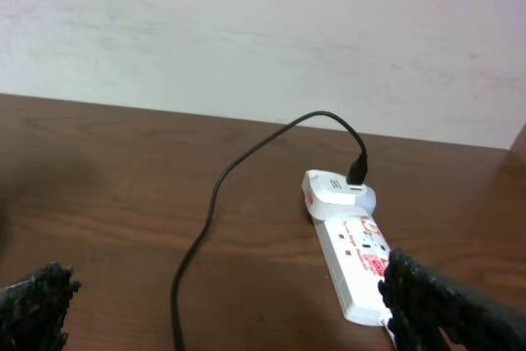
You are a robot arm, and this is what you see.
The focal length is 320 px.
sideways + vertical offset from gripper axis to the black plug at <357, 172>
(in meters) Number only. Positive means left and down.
-0.164, 0.081

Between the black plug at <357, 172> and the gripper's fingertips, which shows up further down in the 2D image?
The gripper's fingertips.

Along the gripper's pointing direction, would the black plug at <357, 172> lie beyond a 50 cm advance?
No.

